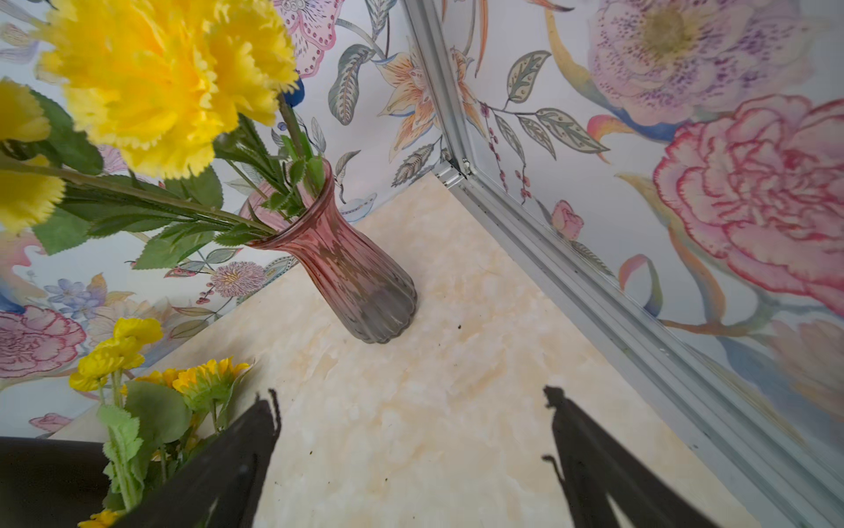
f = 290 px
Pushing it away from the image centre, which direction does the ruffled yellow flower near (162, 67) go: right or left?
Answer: left
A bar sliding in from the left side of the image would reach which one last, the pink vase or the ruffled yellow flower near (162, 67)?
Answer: the pink vase
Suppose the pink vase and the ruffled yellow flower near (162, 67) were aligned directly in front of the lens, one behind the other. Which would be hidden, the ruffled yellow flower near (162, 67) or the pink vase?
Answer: the pink vase
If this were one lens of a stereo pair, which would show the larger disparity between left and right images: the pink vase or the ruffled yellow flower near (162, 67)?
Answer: the ruffled yellow flower
